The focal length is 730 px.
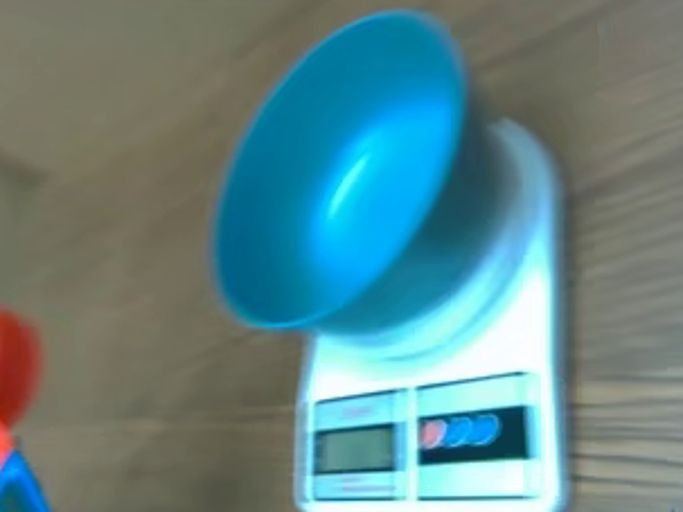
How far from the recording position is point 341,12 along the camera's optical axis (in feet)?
2.035

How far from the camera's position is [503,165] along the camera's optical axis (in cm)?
34.3

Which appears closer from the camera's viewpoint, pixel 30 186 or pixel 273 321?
pixel 273 321

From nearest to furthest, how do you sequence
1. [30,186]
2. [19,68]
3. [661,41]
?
1. [661,41]
2. [19,68]
3. [30,186]

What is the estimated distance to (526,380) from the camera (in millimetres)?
327

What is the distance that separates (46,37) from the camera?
0.746 metres

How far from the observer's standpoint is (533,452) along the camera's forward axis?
0.315 m

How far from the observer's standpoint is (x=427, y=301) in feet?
1.110

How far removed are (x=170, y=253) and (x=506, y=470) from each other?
0.423 metres

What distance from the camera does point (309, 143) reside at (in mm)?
431

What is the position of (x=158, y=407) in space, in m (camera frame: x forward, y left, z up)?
(0.573, 0.146, -0.121)

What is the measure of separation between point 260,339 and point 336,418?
0.130 metres

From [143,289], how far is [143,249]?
0.051m

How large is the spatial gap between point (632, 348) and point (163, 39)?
56.9 centimetres

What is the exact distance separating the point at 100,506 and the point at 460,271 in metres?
0.395

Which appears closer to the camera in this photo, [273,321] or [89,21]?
[273,321]

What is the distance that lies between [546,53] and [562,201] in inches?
4.05

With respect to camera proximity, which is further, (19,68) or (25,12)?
(19,68)

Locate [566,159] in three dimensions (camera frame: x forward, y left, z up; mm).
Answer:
(392, -117, 50)

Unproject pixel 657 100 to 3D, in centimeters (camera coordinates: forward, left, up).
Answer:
(36.8, -15.3, 7.5)

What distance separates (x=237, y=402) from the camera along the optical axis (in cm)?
50.2

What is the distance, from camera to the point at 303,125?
1.397 ft

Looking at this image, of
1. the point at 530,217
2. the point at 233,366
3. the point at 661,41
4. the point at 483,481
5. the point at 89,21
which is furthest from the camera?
the point at 89,21
